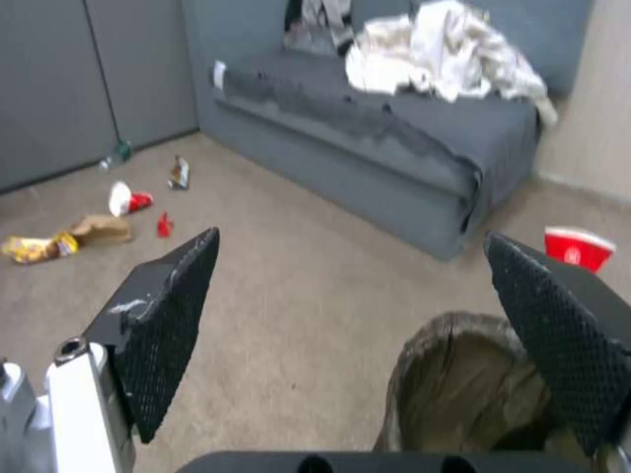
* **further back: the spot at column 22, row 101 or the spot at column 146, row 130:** The spot at column 146, row 130
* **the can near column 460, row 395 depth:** 44cm
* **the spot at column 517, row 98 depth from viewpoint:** 105cm
